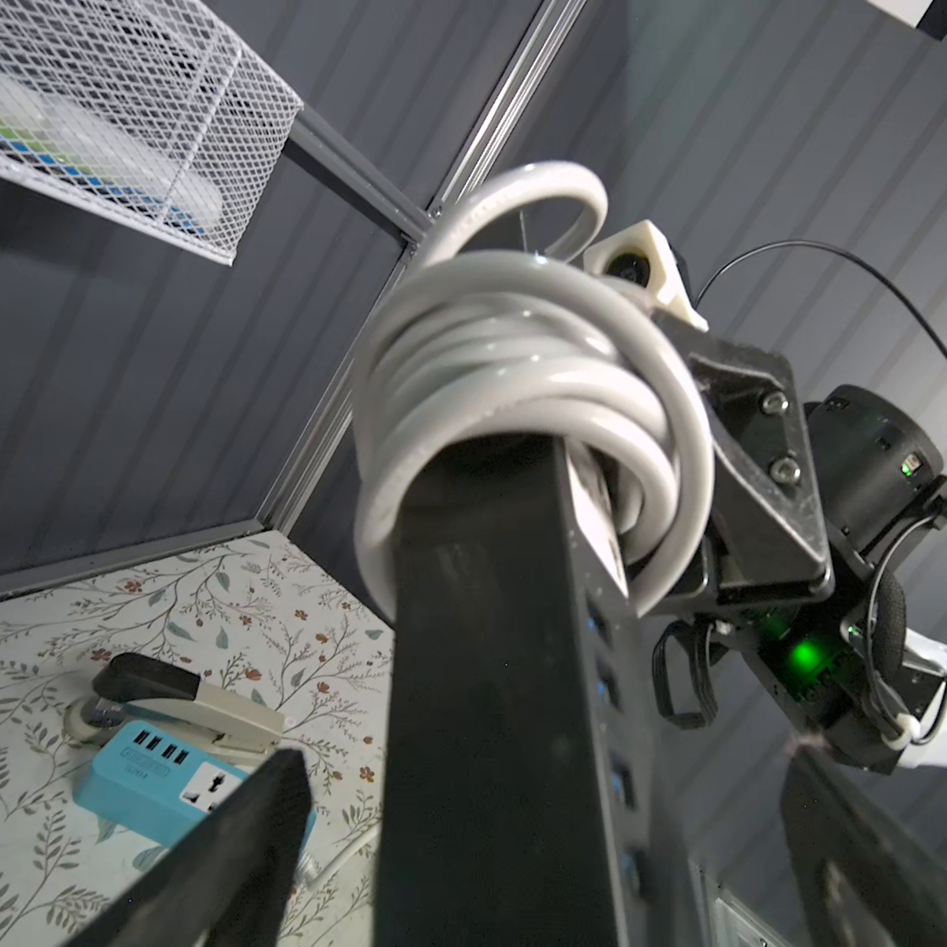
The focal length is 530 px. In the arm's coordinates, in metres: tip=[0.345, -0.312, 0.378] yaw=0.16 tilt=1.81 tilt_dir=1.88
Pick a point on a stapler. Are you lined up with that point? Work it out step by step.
Stapler: pixel (197, 706)
Where the gripper would land if lowered straight down: (544, 773)
Error right in the image ≈ -0.139 m
Error up in the image ≈ 0.299 m
Image right, in the arm's axes = (cos(yaw), sin(yaw)) = (cos(0.16), sin(0.16)) = (0.987, 0.159)
Image up, in the arm's axes = (-sin(yaw), cos(yaw)) = (-0.159, 0.987)
Move = error right × image right + error up × image up = -0.139 × (0.987, 0.159) + 0.299 × (-0.159, 0.987) = (-0.185, 0.273) m
New position = tip + move = (0.345, -0.312) + (-0.185, 0.273) = (0.160, -0.039) m
Length of the move = √((-0.185)² + 0.273²) = 0.330 m
Lined up (within 0.02 m)? 0.330 ≥ 0.02, so no
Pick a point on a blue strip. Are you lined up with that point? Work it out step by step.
Blue strip: pixel (155, 786)
Where the gripper would land if lowered straight down: (544, 773)
Error right in the image ≈ -0.125 m
Error up in the image ≈ 0.243 m (measured parallel to the ground, though from here the point appears below the landing spot)
Image right, in the arm's axes = (cos(yaw), sin(yaw)) = (cos(0.16), sin(0.16)) = (0.987, 0.159)
Image up, in the arm's axes = (-sin(yaw), cos(yaw)) = (-0.159, 0.987)
Move = error right × image right + error up × image up = -0.125 × (0.987, 0.159) + 0.243 × (-0.159, 0.987) = (-0.162, 0.220) m
New position = tip + move = (0.345, -0.312) + (-0.162, 0.220) = (0.183, -0.092) m
Length of the move = √((-0.162)² + 0.220²) = 0.273 m
Lined up (within 0.02 m)? 0.273 ≥ 0.02, so no
